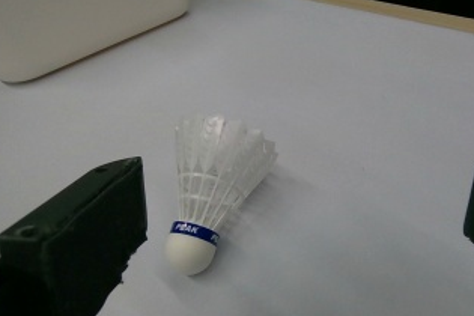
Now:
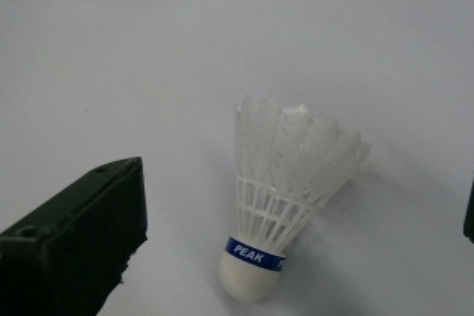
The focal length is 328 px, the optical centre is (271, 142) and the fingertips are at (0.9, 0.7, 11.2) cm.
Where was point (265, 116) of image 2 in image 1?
[194, 125]
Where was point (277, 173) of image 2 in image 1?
[204, 162]
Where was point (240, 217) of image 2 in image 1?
[180, 205]
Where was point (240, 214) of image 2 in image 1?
[180, 203]
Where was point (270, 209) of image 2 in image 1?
[201, 191]
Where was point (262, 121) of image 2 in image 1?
[192, 128]
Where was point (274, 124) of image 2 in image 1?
[200, 128]
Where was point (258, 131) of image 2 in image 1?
[189, 136]
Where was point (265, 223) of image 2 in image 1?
[199, 203]
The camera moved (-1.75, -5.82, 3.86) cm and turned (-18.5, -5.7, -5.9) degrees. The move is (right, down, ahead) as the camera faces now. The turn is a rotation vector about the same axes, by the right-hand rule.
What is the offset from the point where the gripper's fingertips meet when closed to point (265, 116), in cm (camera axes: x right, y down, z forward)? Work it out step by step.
Same point in image 1: (194, 125)
Lens distortion: small
With the camera's turn undone = (194, 125) rotated by (18.5, 5.7, 5.9) degrees = (231, 8)
Shift in y = 8 - 116 = -108 px
Pixels from centre = 8 - 142 = -134 px
Depth = (focal length * move down - pixels from centre * move ahead) / shift = (328 * (-5.82) - (-134) * 3.86) / (-108) = (-1908.96 - (-517.24)) / (-108) = -1391.72 / (-108) = 12.9 cm
Right of the camera = (x - centre x) * depth / focal length = (265 - 271) * 12.9 / 328 = -0.2 cm
Down from the camera = (y - centre y) * depth / focal length = (116 - 142) * 12.9 / 328 = -1.0 cm
Offset = (right, down, depth) - fingertips = (-0.2, -1.0, 12.9) - (0.9, 0.7, 11.2) = (-1.1, -1.7, 1.7) cm
Would the fingertips close on that exact spot? no
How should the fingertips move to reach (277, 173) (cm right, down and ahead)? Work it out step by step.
Same point in image 1: (204, 162)
Lens distortion: small
With the camera's turn undone = (204, 162) rotated by (18.5, 5.7, 5.9) degrees = (240, 49)
Shift in y = 49 - 173 = -124 px
Pixels from centre = 49 - 142 = -93 px
Depth = (focal length * move down - pixels from centre * move ahead) / shift = (328 * (-5.82) - (-93) * 3.86) / (-124) = (-1908.96 - (-358.98)) / (-124) = -1549.98 / (-124) = 12.5 cm
Right of the camera = (x - centre x) * depth / focal length = (277 - 271) * 12.5 / 328 = 0.2 cm
Down from the camera = (y - centre y) * depth / focal length = (173 - 142) * 12.5 / 328 = 1.2 cm
Offset = (right, down, depth) - fingertips = (0.2, 1.2, 12.5) - (0.9, 0.7, 11.2) = (-0.7, 0.5, 1.3) cm
Would the fingertips close on that exact spot? maybe
